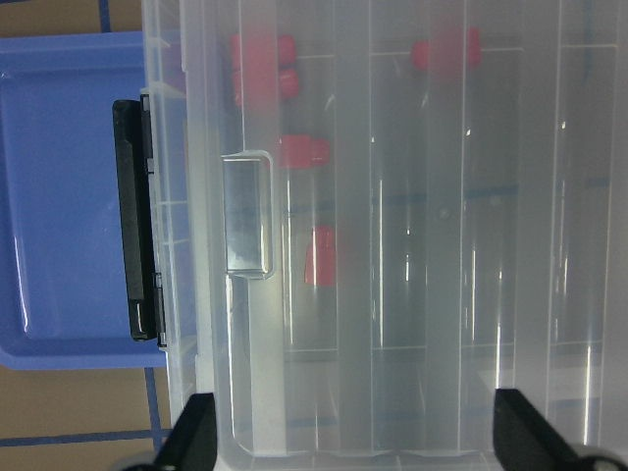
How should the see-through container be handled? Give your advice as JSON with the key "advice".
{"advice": "Keep it level and grip it gently but securely, so the plastic doesn't crack and the things inside don't shift around."}
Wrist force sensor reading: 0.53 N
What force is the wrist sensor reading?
0.53 N
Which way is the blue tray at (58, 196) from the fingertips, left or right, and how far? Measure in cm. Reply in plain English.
Looks like 28.5 centimeters left.
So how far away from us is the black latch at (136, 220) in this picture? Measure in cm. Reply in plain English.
I'd estimate 32.6 centimeters.
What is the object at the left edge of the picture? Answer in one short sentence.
It is a blue plastic tray.
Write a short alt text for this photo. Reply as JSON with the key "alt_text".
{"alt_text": "View from above of a clear ribbed plastic container with several red objects visible through it, beside a blue tray."}
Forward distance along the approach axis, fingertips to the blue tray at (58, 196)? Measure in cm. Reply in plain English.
32.3 centimeters in the pointing direction.
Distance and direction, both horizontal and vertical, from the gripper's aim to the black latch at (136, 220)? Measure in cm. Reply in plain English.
Move 14.2 centimeters left and 5.1 centimeters up to align with the black latch at (136, 220).
